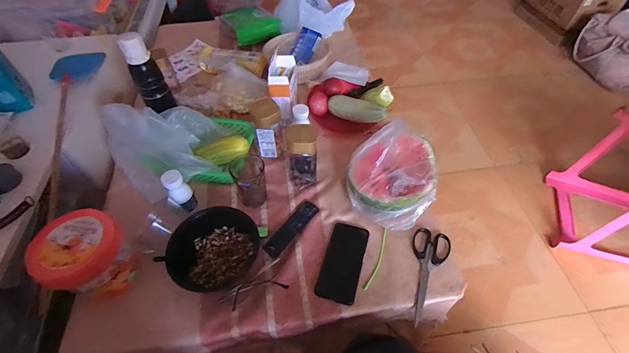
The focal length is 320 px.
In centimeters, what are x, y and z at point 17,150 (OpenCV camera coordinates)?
(-64.1, -5.6, 69.3)

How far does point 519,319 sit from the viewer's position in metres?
0.973

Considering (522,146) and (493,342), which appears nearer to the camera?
(493,342)

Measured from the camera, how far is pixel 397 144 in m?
0.634

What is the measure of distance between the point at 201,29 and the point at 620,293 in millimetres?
1750

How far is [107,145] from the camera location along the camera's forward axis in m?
0.774

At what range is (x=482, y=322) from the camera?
0.993 m

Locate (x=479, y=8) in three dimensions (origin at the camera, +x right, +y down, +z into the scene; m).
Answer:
(1.194, -1.218, 2.321)

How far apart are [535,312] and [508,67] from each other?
4.282 feet

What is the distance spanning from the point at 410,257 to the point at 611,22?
184.8 cm

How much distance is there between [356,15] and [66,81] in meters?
1.879

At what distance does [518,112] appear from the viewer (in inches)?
54.55

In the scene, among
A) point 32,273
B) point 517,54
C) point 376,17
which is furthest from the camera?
point 376,17

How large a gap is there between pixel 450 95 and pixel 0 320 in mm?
1708

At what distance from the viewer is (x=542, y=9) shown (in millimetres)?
1871

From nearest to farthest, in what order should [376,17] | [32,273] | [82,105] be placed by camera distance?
[32,273], [82,105], [376,17]

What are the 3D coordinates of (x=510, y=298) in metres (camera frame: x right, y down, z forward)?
(0.614, 0.383, 1.005)

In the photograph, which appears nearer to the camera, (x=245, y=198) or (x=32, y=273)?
(x=32, y=273)

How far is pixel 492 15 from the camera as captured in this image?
2.274 metres

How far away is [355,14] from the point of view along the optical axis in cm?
222.3

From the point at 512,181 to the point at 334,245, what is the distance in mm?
1035

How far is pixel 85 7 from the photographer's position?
100.5cm

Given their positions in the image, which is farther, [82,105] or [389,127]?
[82,105]
